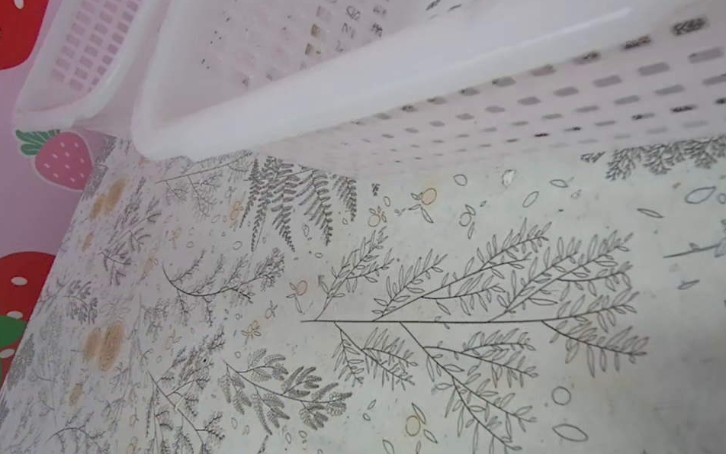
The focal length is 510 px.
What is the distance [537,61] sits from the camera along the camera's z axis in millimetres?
88

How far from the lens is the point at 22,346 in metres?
0.584

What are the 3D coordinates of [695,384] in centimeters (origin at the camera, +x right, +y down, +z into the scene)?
(9.5, 4.2, 13.5)

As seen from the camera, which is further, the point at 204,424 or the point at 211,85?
the point at 204,424

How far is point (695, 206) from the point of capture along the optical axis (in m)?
0.153

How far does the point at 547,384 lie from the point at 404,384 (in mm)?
62

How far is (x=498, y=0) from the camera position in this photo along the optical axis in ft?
0.301

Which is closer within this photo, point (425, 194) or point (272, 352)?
point (425, 194)

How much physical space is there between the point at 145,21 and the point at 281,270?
0.443ft

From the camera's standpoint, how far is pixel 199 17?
0.763 ft

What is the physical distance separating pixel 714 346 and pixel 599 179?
0.068 meters

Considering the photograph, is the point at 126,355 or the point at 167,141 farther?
the point at 126,355

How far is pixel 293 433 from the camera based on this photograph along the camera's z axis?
24.2cm

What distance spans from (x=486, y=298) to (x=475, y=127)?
0.067 meters

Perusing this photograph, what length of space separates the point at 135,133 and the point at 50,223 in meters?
0.556

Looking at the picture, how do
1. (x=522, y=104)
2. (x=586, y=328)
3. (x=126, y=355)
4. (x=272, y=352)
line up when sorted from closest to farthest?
(x=522, y=104) → (x=586, y=328) → (x=272, y=352) → (x=126, y=355)

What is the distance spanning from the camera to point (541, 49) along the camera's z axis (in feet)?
0.282

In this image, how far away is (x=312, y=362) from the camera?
0.251 m

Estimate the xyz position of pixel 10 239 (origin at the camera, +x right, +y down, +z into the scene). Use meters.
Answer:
(-0.414, 0.018, 0.650)

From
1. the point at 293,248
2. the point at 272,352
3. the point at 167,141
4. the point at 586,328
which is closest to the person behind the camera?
the point at 586,328

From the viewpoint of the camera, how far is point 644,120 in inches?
5.64

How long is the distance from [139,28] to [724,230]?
268 millimetres

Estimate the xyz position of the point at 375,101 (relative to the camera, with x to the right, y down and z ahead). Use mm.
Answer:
(3, -25, 114)
